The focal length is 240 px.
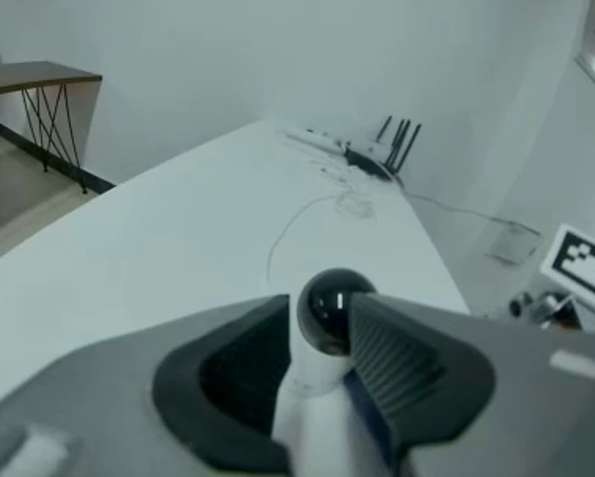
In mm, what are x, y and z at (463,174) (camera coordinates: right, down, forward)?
(791, -268, 946)

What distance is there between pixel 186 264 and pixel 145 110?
43.59 inches

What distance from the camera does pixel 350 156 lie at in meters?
0.771

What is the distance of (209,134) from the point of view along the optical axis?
0.980 meters

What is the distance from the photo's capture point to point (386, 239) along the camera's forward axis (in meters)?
0.470

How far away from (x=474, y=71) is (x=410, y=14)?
0.368m

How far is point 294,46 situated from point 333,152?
1.549 feet

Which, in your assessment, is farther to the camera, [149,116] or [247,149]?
[149,116]

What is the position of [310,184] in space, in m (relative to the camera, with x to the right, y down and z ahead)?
(0.030, -0.129, 0.555)

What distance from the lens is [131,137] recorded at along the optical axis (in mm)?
1023

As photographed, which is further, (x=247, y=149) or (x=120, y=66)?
(x=120, y=66)

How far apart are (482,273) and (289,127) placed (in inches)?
46.73

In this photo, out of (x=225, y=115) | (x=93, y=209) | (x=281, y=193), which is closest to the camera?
(x=93, y=209)

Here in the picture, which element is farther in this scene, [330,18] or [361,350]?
[330,18]

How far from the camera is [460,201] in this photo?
39.64 inches

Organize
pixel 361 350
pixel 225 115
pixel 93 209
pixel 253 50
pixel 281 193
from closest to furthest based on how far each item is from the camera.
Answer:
pixel 361 350 → pixel 93 209 → pixel 281 193 → pixel 253 50 → pixel 225 115

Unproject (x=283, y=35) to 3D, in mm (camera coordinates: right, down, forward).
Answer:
(-66, -790, 709)

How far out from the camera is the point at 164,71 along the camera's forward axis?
2.700 ft

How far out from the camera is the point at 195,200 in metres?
0.369

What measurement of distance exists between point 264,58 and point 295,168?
577 millimetres

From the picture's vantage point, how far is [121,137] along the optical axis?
1029 millimetres

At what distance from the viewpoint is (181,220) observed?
0.325 meters

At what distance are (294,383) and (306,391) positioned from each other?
1.3 centimetres
